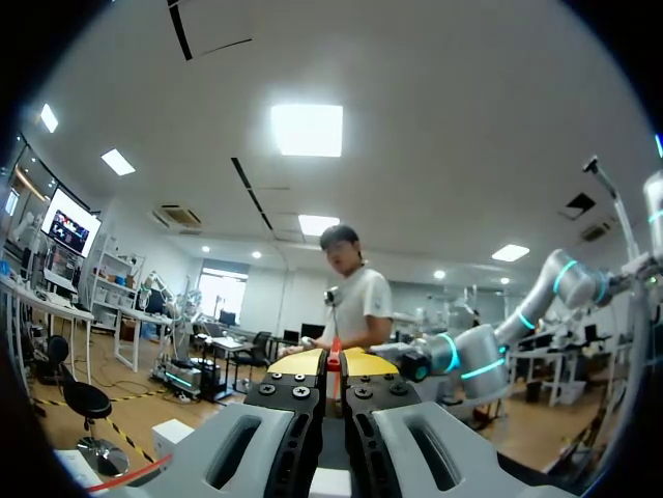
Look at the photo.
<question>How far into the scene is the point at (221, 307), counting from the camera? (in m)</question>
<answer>~4.98 m.</answer>
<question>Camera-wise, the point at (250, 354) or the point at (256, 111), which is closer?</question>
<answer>The point at (256, 111).</answer>
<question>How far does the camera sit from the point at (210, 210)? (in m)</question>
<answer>~3.05 m.</answer>
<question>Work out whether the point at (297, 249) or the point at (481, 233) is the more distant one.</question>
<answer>The point at (297, 249).</answer>
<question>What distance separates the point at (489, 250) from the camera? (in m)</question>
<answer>~3.48 m.</answer>
